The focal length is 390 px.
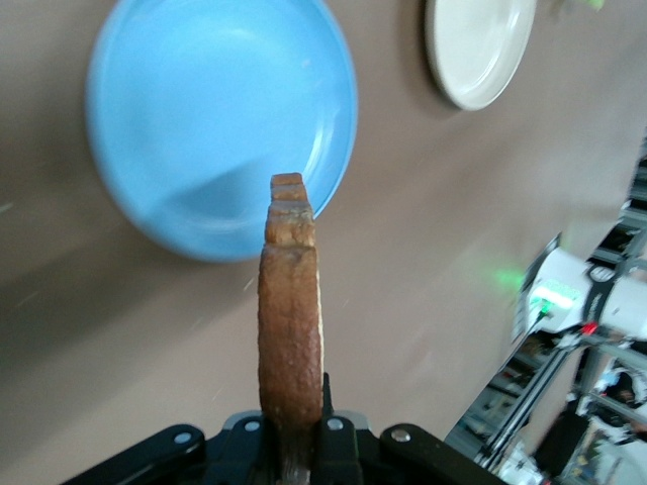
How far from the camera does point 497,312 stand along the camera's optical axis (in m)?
0.816

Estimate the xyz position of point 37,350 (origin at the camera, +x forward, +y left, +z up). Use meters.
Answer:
(0.251, 0.187, -0.067)

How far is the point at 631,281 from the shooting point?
79.5cm

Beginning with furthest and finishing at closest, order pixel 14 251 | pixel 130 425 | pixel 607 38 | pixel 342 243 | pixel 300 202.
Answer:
1. pixel 607 38
2. pixel 342 243
3. pixel 130 425
4. pixel 14 251
5. pixel 300 202

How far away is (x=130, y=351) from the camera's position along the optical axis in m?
0.296

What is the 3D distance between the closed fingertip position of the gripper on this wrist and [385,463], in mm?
64

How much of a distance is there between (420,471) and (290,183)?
11.1 cm

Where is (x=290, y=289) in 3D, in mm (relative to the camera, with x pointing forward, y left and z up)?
(113, 10, -12)

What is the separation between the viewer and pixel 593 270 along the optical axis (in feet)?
2.727

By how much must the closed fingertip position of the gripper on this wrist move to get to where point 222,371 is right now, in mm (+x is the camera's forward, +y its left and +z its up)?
(200, 87, -54)

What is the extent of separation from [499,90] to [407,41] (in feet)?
0.543

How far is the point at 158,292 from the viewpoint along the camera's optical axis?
11.61 inches

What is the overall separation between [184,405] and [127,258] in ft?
0.506

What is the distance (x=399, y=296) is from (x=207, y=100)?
1.180 ft

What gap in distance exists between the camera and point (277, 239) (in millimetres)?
130

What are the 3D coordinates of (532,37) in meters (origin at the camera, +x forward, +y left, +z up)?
(0.539, -0.285, 0.291)

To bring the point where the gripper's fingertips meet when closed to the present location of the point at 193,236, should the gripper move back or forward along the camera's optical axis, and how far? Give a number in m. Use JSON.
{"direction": "forward", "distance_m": 0.115}

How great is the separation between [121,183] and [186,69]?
0.085 metres

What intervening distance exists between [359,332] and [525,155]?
42.0 centimetres

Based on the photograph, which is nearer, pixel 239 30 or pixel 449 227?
pixel 239 30

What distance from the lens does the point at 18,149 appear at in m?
0.213

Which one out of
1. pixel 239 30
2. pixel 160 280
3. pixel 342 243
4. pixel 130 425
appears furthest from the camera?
pixel 342 243

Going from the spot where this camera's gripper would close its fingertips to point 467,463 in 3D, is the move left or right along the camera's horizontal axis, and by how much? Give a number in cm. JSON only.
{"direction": "right", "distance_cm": 4.6}

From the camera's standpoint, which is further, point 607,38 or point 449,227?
point 607,38

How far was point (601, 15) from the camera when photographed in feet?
2.192

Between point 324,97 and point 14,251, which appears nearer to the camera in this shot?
point 14,251

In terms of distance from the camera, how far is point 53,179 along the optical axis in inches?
8.95
